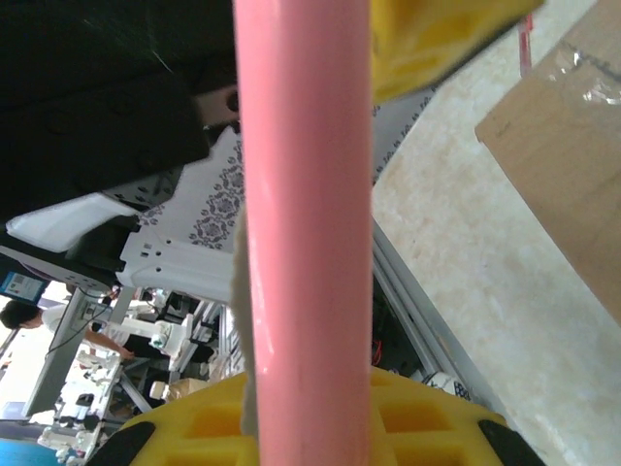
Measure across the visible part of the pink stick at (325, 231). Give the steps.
Actual size ≈ 1.5 cm
Edge pixels: (250, 234), (371, 230)
Apparent size = √((371 - 250)² + (234 - 230)²) = 121 px
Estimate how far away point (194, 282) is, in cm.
42.5
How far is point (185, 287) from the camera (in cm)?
42.6
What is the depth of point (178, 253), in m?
0.430
